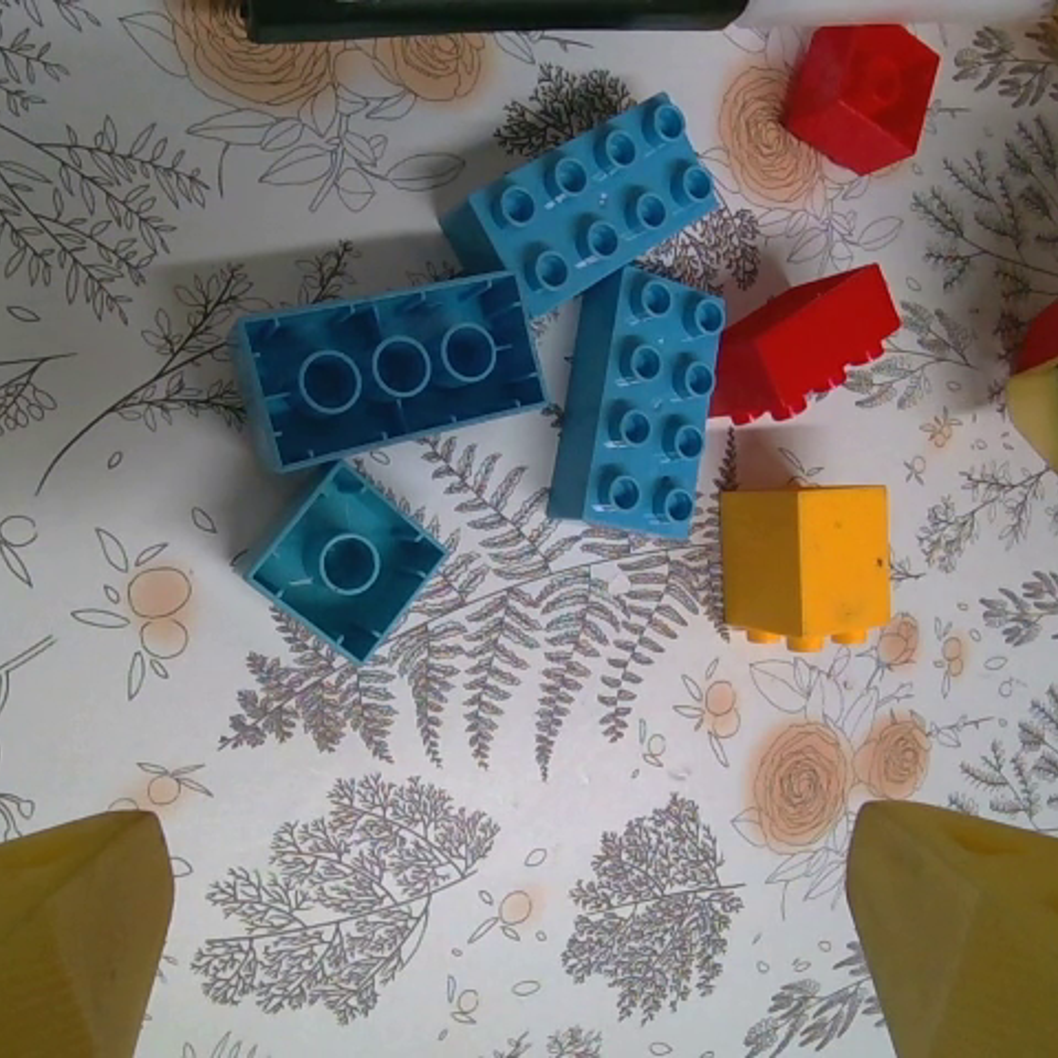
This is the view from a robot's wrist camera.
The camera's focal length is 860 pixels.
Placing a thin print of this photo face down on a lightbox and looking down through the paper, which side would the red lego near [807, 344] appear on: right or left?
Left
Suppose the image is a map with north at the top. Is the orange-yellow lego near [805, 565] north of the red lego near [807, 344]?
No
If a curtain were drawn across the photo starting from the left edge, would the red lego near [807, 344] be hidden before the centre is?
No
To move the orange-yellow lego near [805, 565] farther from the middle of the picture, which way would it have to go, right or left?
Right
